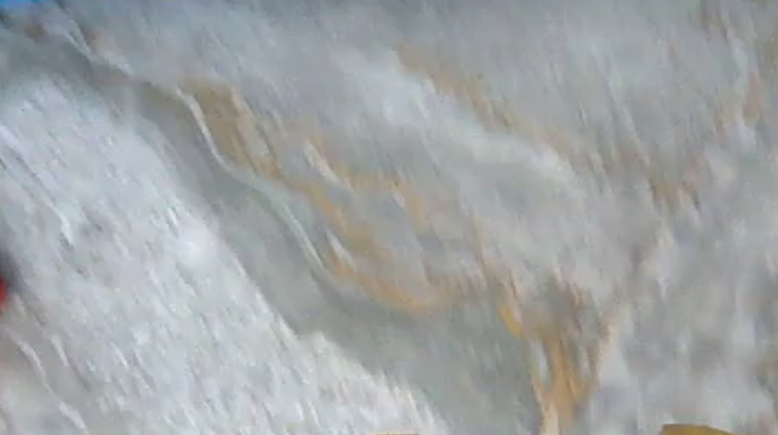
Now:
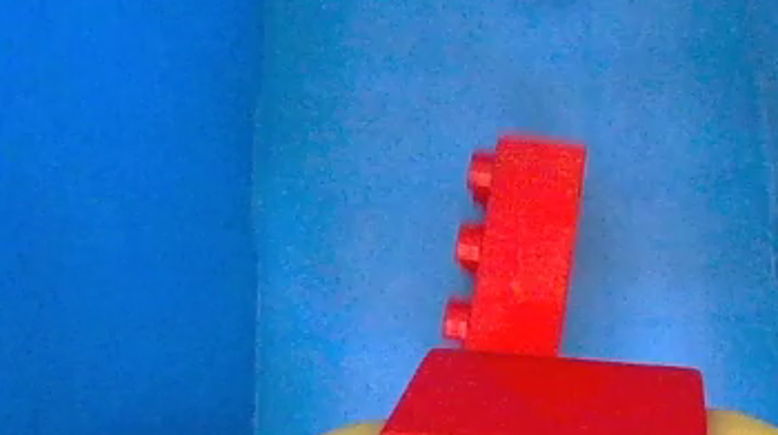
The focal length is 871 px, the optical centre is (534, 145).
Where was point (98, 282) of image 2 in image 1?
out of view
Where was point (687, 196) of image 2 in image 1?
out of view
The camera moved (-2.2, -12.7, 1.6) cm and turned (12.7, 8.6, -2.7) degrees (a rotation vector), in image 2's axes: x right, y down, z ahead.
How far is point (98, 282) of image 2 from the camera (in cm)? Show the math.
Same point in image 1: out of view, so can't triangulate
Depth by eye ≈ 13.8 cm
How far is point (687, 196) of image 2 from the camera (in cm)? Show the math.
Same point in image 1: out of view, so can't triangulate
Depth by eye ≈ 21.2 cm
